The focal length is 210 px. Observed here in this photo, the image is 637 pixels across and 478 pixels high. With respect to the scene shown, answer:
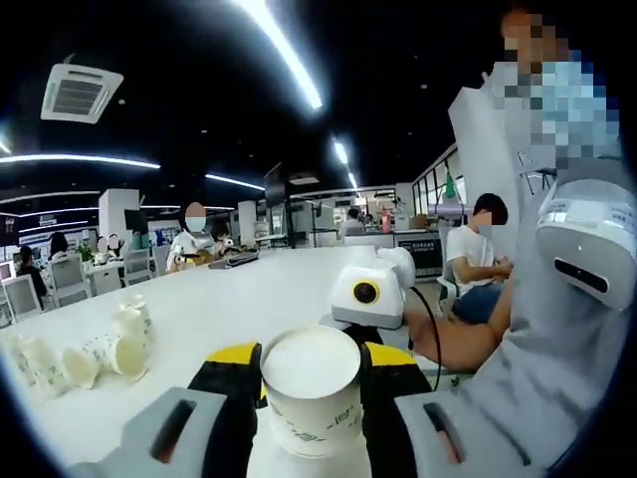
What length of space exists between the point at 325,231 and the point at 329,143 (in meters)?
2.073

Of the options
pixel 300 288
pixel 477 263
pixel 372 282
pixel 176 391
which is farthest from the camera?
pixel 477 263

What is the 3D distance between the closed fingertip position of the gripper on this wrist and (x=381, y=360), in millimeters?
52

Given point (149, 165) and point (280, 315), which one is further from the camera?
point (149, 165)

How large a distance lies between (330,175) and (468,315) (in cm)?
529.9

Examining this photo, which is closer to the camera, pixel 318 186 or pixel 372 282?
pixel 372 282

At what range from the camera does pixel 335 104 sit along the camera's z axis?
2523mm

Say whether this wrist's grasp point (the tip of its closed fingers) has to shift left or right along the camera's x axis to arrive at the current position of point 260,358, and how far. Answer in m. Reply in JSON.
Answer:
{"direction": "left", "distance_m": 0.026}

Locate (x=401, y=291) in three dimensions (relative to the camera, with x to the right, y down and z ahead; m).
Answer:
(0.087, 0.041, 0.199)

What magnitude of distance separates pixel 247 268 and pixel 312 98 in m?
2.307

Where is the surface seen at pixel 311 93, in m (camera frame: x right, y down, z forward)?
(-0.058, -1.927, 2.060)

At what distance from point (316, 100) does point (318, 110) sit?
495mm

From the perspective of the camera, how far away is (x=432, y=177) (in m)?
5.264

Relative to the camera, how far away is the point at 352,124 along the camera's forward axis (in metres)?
3.203

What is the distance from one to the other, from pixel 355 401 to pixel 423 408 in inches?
2.18

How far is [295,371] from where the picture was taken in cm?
9.0

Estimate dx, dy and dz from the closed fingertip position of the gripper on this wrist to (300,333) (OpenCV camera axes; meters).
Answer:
(-0.006, -0.005, -0.013)

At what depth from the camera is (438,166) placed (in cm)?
483.7

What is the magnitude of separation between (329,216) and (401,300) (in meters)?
5.100

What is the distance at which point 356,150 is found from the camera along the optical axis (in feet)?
14.367

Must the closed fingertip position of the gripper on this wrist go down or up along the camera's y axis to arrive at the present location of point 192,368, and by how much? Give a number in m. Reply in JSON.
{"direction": "down", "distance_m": 0.140}

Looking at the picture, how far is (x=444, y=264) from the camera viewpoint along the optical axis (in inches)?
47.19

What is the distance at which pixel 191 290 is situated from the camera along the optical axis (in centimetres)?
71.1

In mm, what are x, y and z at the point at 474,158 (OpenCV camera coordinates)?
(2001, -1157, 1913)

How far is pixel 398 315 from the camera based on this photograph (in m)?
0.186

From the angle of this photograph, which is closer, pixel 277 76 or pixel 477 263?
pixel 477 263

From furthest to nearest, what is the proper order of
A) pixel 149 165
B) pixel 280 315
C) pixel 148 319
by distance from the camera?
pixel 149 165
pixel 280 315
pixel 148 319
